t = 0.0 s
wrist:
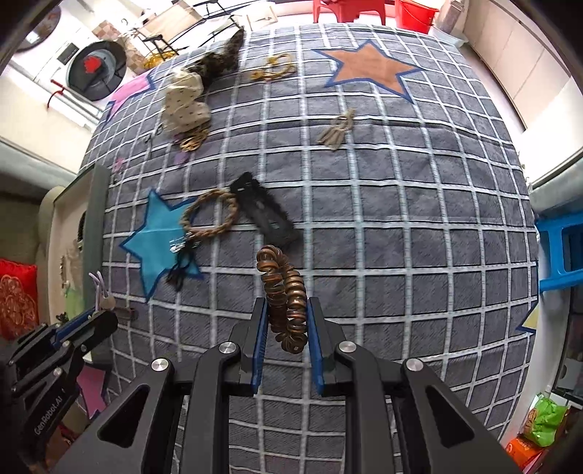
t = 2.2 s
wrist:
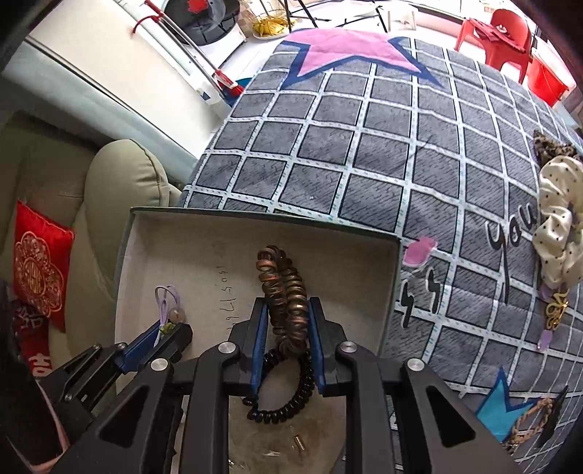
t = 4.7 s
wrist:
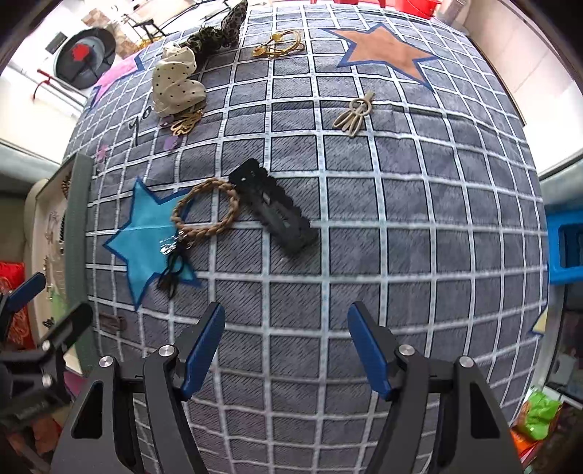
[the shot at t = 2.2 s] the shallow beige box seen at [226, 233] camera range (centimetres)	15
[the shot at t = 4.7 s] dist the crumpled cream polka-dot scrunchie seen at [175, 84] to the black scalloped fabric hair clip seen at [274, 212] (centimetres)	17
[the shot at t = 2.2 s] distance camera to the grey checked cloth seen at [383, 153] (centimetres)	14
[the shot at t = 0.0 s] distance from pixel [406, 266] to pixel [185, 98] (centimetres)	29
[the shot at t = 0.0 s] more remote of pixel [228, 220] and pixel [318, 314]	pixel [228, 220]
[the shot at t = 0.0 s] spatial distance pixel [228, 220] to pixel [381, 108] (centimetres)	20
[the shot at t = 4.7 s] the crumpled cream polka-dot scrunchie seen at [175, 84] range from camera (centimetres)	16
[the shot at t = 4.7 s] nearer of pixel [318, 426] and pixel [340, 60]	pixel [318, 426]
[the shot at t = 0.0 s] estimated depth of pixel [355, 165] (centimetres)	19
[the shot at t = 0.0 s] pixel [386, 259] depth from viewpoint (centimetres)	17
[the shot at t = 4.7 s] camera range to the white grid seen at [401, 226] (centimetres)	15
